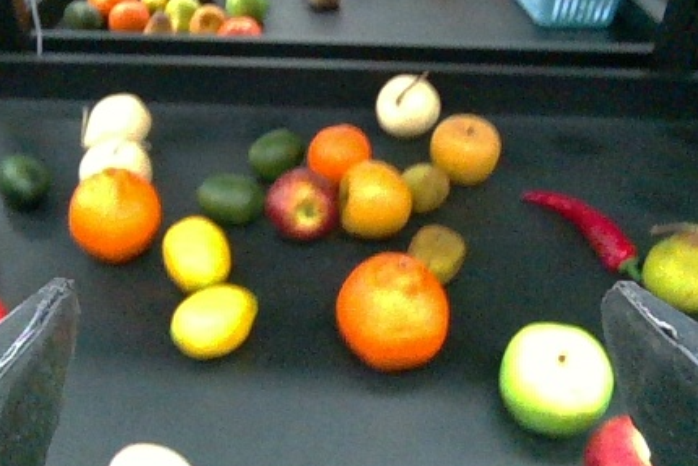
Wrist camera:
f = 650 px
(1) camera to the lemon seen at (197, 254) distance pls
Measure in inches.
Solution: approximately 26 inches
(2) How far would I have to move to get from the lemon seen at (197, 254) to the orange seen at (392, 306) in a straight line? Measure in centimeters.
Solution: approximately 21 centimeters
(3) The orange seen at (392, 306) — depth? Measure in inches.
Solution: approximately 22 inches
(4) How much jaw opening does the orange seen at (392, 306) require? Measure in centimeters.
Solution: approximately 10 centimeters
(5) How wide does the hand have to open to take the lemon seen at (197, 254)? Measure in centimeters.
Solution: approximately 7 centimeters
